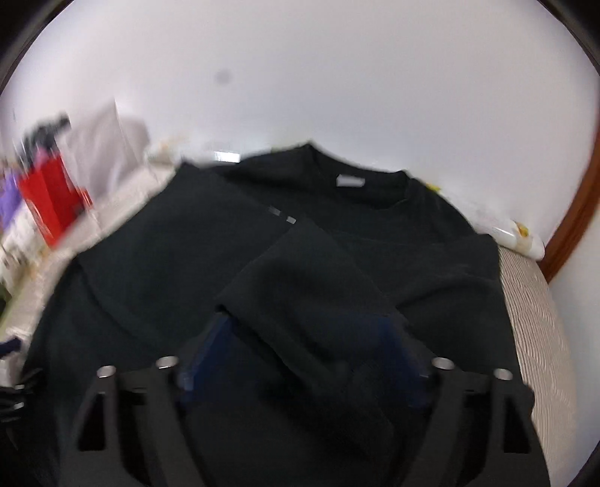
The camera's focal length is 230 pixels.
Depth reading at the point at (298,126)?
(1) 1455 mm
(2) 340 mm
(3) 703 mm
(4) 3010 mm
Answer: (2) 340 mm
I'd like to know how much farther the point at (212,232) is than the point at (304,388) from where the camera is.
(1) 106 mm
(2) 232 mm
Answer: (1) 106 mm
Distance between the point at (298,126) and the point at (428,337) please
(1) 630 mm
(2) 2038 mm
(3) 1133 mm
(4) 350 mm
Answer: (4) 350 mm
